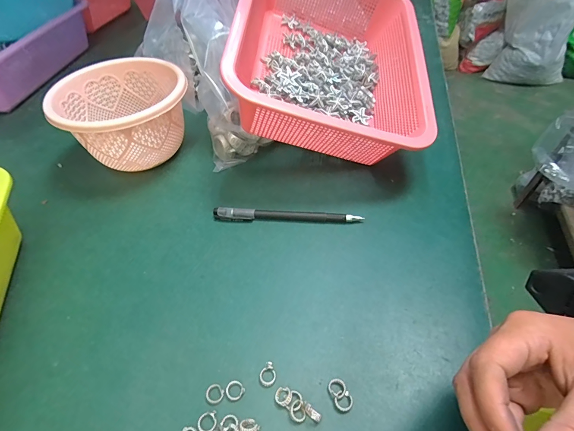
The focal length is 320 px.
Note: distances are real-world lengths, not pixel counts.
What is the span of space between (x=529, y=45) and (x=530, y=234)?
4.322ft

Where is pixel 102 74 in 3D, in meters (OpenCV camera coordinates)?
(-0.229, -0.175, 0.403)

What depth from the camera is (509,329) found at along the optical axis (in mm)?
170

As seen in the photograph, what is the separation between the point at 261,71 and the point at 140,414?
0.376 meters

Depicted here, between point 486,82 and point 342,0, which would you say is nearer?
point 342,0

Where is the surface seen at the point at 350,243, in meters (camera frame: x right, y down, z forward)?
(0.062, 0.027, 0.318)

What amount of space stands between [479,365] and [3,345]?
1.134ft

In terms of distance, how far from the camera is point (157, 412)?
9.07 inches

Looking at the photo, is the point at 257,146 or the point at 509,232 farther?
the point at 509,232

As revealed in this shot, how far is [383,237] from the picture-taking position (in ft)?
1.055

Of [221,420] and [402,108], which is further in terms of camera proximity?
[402,108]

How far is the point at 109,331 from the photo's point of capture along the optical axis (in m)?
0.270

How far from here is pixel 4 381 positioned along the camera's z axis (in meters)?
0.248

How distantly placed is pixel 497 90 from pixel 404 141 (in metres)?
2.041

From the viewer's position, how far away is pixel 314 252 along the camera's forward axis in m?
0.313

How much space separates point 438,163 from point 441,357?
0.232m

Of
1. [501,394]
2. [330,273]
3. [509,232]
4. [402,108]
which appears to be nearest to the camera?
[501,394]

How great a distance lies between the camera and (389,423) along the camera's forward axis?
0.220 m

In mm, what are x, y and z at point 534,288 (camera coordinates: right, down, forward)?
(185, 54, 242)

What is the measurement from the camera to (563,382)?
0.159 meters

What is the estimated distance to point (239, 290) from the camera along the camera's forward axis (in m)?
0.290

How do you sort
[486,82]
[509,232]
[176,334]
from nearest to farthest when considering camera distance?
[176,334] < [509,232] < [486,82]

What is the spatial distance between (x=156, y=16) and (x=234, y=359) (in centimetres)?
41.3
